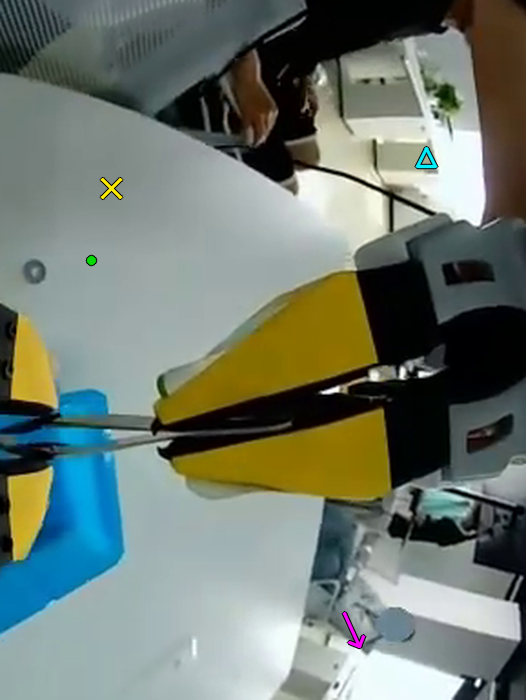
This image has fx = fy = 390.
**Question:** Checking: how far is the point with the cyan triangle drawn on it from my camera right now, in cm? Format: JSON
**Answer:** {"result_cm": 325}

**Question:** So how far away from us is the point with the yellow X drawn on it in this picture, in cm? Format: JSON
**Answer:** {"result_cm": 25}

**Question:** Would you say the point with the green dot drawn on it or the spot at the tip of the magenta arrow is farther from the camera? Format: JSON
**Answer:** {"result": "spot at the tip of the magenta arrow"}

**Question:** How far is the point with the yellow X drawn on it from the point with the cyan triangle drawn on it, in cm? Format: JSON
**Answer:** {"result_cm": 393}

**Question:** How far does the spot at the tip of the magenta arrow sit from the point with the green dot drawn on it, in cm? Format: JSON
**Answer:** {"result_cm": 247}

